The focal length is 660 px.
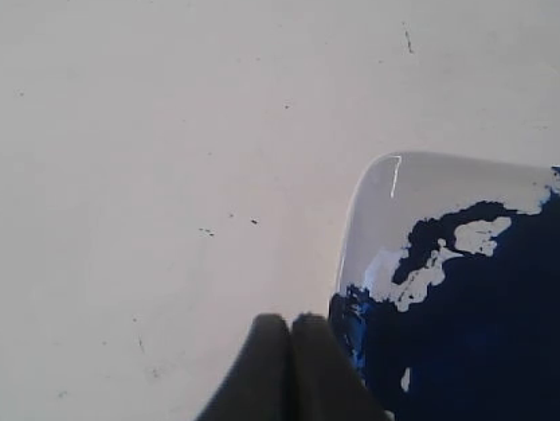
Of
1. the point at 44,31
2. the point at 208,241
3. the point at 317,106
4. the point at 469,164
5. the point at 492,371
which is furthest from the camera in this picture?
the point at 44,31

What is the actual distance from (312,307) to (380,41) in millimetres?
242

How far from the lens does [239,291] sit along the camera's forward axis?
297 mm

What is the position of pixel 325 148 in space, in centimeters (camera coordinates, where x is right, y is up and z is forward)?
(2.6, 3.5, 37.1)

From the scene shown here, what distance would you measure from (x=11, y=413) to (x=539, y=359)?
208 millimetres

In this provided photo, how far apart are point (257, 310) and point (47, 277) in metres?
0.10

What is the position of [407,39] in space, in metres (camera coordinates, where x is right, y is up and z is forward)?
(0.090, 0.120, 0.462)

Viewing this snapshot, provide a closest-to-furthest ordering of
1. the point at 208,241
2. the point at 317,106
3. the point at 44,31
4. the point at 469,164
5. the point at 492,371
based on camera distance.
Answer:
the point at 492,371, the point at 208,241, the point at 469,164, the point at 317,106, the point at 44,31

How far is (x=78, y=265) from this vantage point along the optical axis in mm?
307

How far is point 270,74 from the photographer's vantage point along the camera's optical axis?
42.7 centimetres

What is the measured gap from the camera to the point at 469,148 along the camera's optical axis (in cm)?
37.2

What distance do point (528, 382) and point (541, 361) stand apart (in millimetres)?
13

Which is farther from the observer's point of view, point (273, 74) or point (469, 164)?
point (273, 74)

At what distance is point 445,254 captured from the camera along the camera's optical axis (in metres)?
0.31

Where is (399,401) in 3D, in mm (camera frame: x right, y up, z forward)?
(46, -73, 257)

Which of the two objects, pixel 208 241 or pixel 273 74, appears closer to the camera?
pixel 208 241

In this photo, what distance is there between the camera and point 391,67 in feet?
1.43

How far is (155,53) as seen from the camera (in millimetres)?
443

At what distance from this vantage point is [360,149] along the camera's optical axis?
1.215ft

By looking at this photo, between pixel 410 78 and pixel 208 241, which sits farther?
pixel 410 78

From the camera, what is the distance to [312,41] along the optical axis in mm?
460

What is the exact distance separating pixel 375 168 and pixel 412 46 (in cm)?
14.3

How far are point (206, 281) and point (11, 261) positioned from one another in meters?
0.09
